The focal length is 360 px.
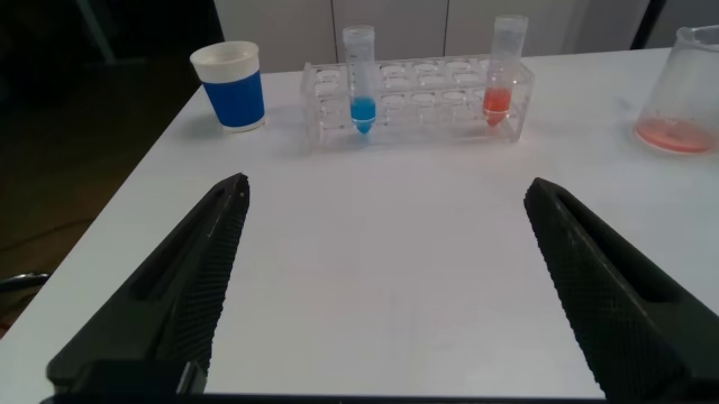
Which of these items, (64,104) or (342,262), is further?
(64,104)

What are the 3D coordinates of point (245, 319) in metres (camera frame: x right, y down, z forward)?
(-0.077, 0.085, 0.260)

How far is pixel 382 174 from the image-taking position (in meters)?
0.377

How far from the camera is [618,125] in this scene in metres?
0.417

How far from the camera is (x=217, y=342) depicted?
24.8 centimetres

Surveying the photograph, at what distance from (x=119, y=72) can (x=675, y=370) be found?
3509 mm

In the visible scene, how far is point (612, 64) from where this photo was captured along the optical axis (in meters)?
0.537

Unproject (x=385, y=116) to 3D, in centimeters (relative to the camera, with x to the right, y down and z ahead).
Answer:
(3.6, -9.3, 39.9)

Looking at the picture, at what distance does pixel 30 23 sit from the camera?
8.395 ft

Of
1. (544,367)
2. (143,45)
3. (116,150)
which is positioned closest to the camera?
(544,367)

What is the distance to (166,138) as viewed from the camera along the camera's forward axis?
0.463 m

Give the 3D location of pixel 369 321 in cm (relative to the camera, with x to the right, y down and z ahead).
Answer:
(1.1, 8.4, 25.3)

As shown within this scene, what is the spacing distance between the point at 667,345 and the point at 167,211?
0.377m

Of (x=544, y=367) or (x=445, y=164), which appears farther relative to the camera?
(x=445, y=164)

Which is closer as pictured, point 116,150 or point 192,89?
point 116,150

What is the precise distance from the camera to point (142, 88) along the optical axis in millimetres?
2582

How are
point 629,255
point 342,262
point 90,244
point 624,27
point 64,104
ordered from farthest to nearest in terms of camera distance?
point 64,104 > point 624,27 > point 90,244 > point 342,262 > point 629,255

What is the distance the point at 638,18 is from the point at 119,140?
7.921ft

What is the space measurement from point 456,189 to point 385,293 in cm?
13.8

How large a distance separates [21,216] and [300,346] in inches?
78.61

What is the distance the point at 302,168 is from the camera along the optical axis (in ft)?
1.295

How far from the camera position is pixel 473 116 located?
0.403 m

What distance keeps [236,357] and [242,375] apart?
14mm
